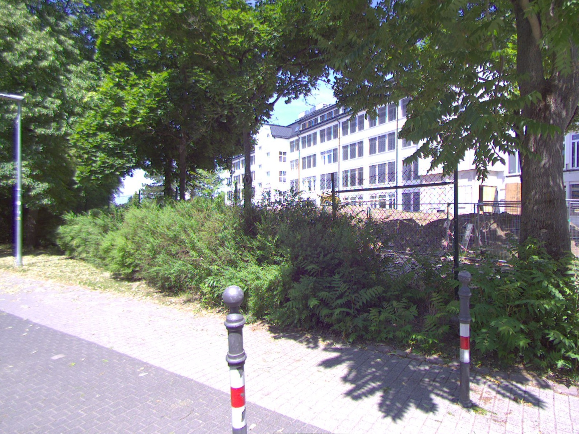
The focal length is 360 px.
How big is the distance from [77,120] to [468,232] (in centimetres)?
1295

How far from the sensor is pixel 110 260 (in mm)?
8042

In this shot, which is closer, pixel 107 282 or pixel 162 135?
pixel 107 282

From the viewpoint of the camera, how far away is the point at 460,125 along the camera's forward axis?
3256 millimetres

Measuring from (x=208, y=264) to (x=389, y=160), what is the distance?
45.8 meters

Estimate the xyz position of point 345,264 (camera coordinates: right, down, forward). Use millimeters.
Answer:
(761, 622, 4776)

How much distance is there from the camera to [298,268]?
199 inches

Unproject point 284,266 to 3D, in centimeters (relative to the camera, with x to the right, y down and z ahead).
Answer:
(-7, 64, 476)

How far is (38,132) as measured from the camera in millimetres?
12963

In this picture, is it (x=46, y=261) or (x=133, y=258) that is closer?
(x=133, y=258)

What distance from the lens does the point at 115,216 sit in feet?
31.9

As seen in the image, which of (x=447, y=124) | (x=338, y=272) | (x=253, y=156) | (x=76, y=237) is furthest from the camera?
(x=253, y=156)

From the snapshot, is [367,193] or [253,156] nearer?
[367,193]

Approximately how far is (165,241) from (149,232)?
2.05 ft

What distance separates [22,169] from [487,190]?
36.5 metres

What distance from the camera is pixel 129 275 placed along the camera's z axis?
329 inches

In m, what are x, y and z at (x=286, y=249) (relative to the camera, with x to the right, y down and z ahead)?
(-0.05, 0.44, 5.02)

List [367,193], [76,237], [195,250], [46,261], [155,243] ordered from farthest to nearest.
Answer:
[367,193] → [76,237] → [46,261] → [155,243] → [195,250]

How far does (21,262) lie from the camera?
33.8ft

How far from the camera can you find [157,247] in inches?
277

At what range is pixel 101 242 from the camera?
8100 millimetres

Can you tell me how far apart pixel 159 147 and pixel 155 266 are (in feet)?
24.4

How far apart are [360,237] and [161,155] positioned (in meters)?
10.3
